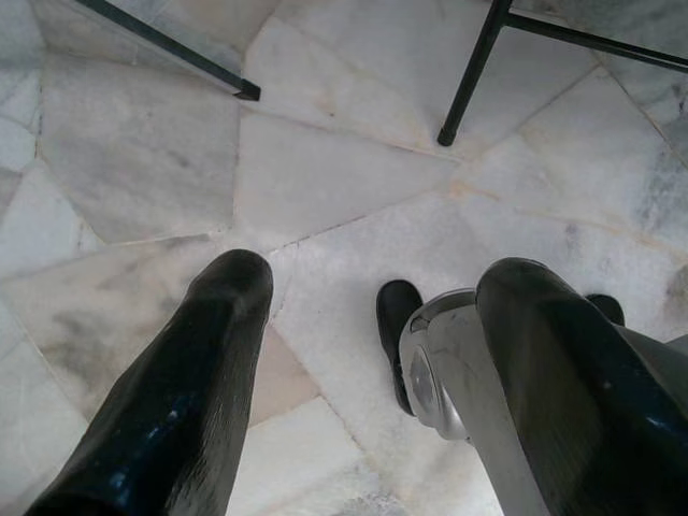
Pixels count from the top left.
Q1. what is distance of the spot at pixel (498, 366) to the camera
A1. Approx. 96 millimeters.

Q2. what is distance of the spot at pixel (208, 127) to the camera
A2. Approx. 636 millimeters.

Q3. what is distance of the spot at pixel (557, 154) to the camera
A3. Approx. 619 millimeters.

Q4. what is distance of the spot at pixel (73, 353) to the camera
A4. Approx. 639 millimeters.

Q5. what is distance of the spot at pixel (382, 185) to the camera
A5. Approx. 623 millimeters.

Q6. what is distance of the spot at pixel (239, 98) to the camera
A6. Approx. 634 millimeters.

